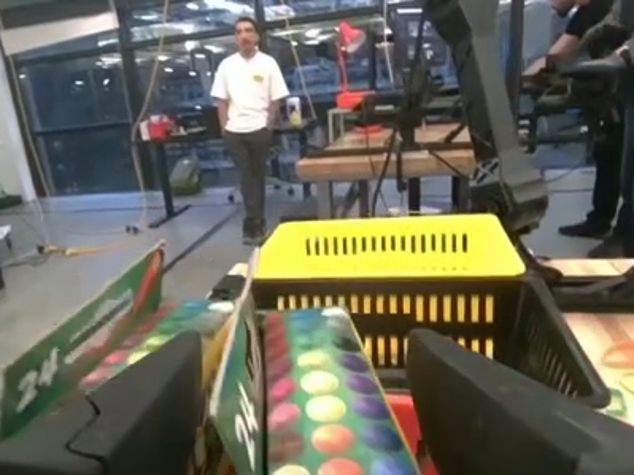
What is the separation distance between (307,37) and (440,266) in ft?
14.117

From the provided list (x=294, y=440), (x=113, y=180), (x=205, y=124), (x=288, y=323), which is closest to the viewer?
(x=294, y=440)

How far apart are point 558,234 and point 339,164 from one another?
79.76 inches

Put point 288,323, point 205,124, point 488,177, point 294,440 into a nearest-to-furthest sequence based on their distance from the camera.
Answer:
1. point 294,440
2. point 288,323
3. point 488,177
4. point 205,124

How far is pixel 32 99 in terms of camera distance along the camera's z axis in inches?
192.80

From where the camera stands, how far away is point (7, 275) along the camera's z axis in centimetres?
355.7

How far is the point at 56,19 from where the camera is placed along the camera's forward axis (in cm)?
469.1

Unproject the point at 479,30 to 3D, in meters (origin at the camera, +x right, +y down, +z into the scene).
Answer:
(0.182, -0.234, 0.616)

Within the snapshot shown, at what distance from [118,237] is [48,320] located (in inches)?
61.72

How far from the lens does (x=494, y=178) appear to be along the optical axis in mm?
622

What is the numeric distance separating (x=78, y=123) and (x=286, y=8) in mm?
2290

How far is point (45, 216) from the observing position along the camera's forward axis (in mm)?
4914

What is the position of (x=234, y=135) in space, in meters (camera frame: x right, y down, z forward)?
(-0.585, -0.707, 3.590)

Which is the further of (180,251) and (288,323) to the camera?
(180,251)

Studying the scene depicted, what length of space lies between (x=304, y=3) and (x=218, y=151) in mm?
1519

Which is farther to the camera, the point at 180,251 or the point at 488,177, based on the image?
the point at 180,251

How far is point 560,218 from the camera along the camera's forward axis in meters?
3.631

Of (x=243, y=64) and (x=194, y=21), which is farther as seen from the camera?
(x=194, y=21)

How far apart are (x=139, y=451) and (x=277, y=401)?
0.039 m

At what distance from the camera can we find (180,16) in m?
4.614

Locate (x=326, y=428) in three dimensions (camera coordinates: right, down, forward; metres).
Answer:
(0.002, 0.034, 0.090)

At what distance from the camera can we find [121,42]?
185.21 inches

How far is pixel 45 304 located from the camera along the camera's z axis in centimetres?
299.9
